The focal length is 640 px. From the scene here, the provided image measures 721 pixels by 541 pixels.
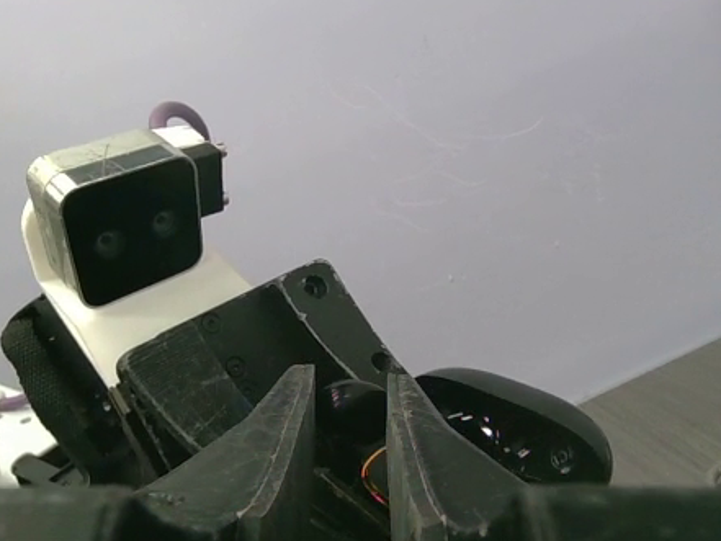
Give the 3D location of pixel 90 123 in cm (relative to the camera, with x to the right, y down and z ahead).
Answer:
(-24.9, -13.5, 59.9)

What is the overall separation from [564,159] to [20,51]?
55.0 cm

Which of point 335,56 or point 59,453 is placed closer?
point 59,453

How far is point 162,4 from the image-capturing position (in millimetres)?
597

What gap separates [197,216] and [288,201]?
1.508 feet

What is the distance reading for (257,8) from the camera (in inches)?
24.28

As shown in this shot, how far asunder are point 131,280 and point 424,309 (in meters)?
0.537

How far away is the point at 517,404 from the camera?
14.0 cm

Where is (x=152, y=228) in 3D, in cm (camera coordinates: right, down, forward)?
(-6.1, -1.2, 18.9)

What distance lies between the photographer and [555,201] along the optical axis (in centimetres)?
72.4

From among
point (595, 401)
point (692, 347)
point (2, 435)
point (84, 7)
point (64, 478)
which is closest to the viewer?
point (64, 478)

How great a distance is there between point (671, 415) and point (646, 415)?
0.023m

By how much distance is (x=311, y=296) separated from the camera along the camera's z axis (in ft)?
0.655

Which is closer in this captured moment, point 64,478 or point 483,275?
point 64,478

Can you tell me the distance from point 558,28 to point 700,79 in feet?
0.621

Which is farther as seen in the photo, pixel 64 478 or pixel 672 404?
pixel 672 404

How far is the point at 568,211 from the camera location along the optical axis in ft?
2.394

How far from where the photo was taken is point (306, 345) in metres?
0.191

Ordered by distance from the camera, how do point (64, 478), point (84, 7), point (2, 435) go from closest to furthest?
point (64, 478) → point (2, 435) → point (84, 7)

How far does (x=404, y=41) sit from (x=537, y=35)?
145 mm

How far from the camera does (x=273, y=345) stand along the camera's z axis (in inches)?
7.67

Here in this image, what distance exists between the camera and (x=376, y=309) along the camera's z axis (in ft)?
2.284

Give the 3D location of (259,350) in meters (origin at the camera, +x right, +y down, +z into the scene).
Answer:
(-0.031, 0.024, 0.192)
